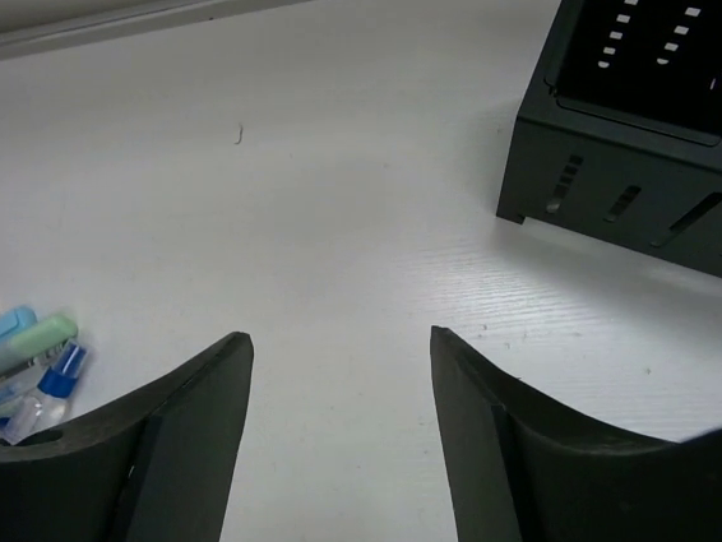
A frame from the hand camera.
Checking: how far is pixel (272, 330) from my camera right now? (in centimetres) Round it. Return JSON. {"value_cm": 36}
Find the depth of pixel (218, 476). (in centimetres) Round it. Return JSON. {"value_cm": 11}
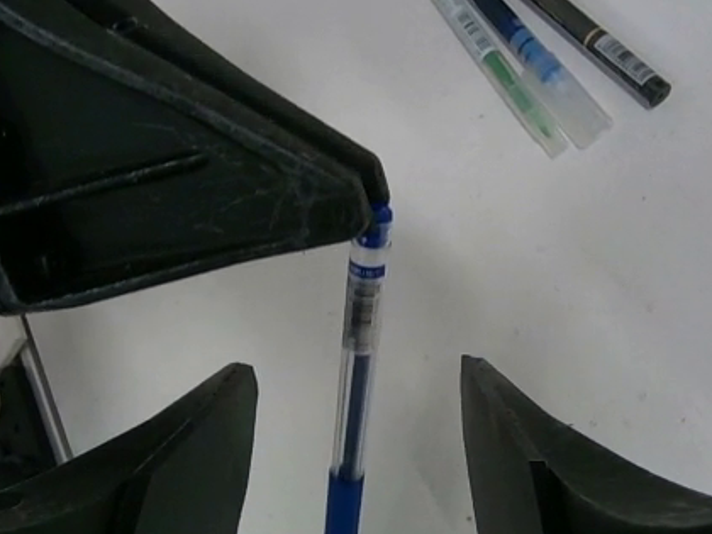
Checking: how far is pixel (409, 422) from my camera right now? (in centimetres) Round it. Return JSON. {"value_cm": 28}
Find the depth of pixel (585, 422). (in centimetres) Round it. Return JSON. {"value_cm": 23}
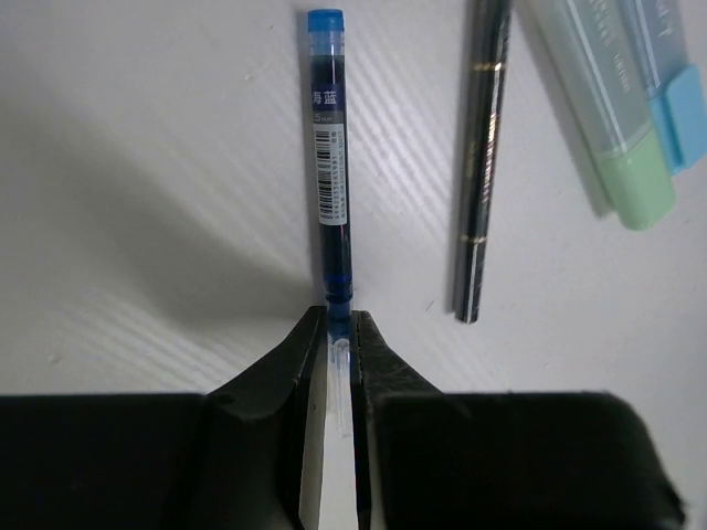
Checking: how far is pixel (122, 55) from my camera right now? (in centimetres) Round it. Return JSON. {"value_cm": 10}
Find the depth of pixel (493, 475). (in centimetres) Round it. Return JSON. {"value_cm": 3}
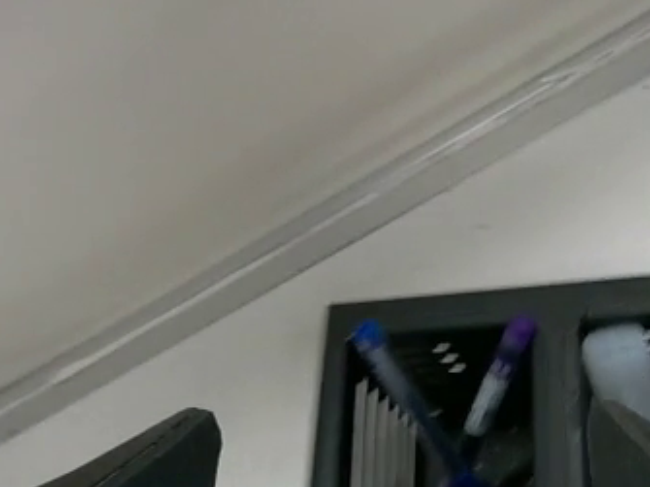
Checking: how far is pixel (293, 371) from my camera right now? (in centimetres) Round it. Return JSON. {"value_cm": 46}
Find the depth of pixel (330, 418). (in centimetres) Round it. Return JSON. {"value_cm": 29}
